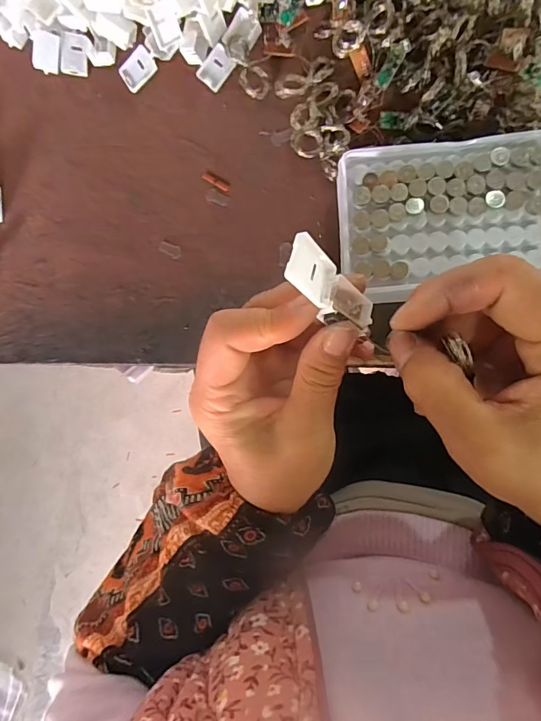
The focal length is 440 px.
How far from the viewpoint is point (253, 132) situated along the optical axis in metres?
0.329

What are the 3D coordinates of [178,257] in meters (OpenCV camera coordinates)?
(-0.070, -0.079, 0.337)

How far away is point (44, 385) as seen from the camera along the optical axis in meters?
1.097

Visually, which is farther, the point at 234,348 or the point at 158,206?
the point at 158,206

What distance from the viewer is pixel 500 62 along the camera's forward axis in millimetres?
275

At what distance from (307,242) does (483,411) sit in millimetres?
92

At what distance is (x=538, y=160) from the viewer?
27.5cm

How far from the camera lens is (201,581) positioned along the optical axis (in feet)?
0.829

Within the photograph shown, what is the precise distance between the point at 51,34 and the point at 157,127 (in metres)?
0.102

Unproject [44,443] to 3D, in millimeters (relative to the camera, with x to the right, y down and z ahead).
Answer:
(-572, 211, 1123)

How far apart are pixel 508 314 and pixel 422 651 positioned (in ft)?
0.570

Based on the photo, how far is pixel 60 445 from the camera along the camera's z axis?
111.7 cm

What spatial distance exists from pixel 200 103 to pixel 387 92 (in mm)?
137

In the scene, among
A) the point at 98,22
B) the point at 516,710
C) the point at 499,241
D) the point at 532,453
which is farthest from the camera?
the point at 98,22

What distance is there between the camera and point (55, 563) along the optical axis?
1.101 meters

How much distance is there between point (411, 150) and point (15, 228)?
30.7 centimetres

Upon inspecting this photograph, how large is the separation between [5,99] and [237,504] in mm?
369

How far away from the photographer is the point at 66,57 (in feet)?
1.104

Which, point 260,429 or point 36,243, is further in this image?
point 36,243

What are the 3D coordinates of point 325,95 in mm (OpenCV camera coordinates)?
(40, -190, 316)

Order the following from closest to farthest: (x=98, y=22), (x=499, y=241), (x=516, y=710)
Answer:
(x=516, y=710) → (x=499, y=241) → (x=98, y=22)

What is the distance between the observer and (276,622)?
0.236 meters
